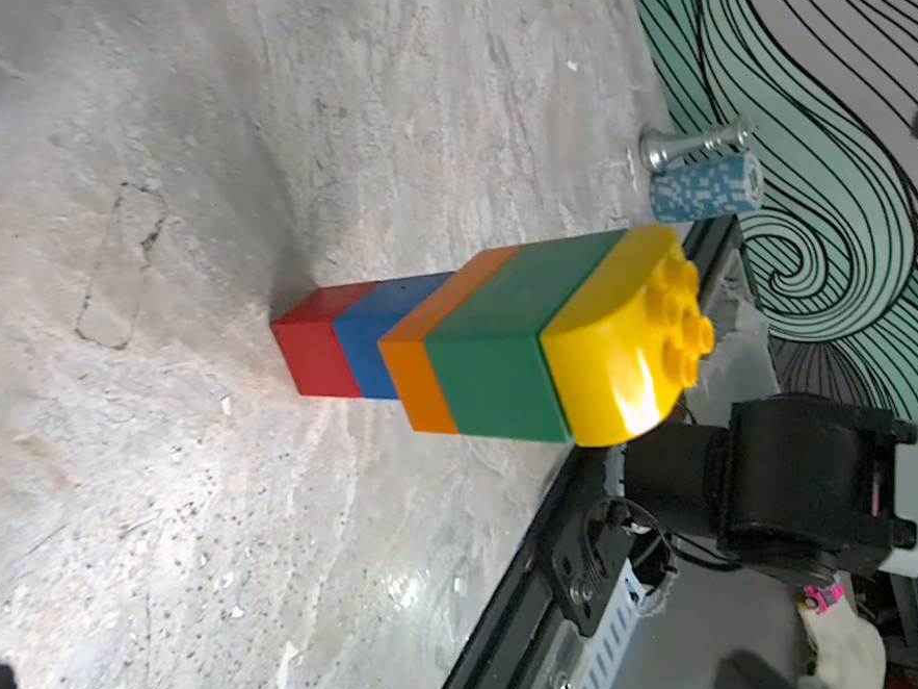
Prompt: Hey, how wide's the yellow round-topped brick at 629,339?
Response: approx. 3.6 cm

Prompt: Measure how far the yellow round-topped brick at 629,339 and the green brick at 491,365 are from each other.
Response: approx. 3.8 cm

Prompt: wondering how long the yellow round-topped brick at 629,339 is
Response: approx. 5.2 cm

